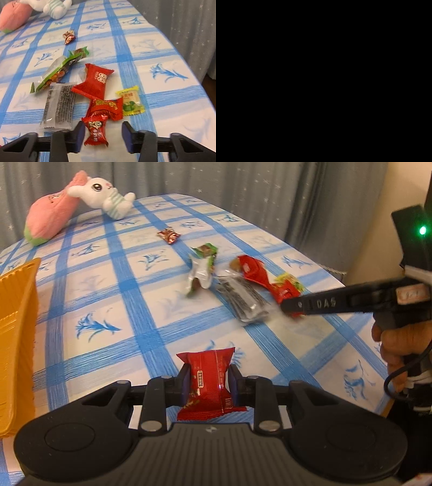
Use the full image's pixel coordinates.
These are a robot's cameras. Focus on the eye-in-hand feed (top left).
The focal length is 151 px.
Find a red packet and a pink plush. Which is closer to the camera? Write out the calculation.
Red packet: pixel (105, 108), depth ≈ 18.2 cm
Pink plush: pixel (12, 16), depth ≈ 47.8 cm
Compare the depths: 18.2 < 47.8
Closer to the camera: red packet
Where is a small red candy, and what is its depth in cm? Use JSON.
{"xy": [96, 130], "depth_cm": 16.2}
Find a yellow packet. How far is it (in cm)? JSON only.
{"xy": [130, 100], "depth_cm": 19.4}
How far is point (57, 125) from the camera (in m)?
0.174
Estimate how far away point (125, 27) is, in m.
0.372
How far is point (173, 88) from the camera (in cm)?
21.0
